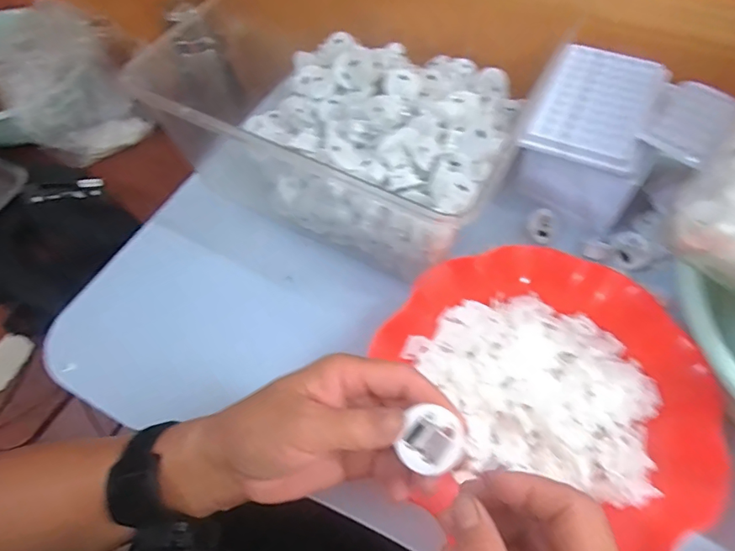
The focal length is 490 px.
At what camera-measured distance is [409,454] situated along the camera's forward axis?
243mm

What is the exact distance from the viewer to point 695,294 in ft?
1.09

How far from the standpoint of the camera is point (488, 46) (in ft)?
2.12

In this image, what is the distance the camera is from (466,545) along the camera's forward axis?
0.672 ft

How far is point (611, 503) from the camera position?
0.32 meters

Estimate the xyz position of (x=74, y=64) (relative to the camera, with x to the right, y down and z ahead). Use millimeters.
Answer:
(-428, -309, 715)

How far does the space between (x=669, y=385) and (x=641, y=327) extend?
0.04 metres

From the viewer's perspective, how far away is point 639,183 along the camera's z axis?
1.361ft

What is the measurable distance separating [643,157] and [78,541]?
484 millimetres

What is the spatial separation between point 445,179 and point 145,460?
0.27 metres

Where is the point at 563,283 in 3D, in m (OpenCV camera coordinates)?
(0.158, 0.006, 0.393)

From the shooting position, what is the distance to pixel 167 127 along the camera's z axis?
74.9 cm

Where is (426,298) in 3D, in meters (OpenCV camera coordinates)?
(0.045, 0.018, 0.375)

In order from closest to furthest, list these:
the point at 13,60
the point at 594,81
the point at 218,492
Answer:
1. the point at 218,492
2. the point at 594,81
3. the point at 13,60

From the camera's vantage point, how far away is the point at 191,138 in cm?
78.1

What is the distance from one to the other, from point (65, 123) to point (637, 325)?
2.678ft

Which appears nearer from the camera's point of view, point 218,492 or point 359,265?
point 218,492

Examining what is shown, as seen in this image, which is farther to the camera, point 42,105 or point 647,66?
point 42,105

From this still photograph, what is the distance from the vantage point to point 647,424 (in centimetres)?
34.7

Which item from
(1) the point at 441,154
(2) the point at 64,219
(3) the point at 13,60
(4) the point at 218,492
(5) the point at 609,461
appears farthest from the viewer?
(3) the point at 13,60

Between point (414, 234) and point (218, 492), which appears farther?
point (414, 234)

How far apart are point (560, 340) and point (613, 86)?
240 mm

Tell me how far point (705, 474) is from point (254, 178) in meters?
0.43
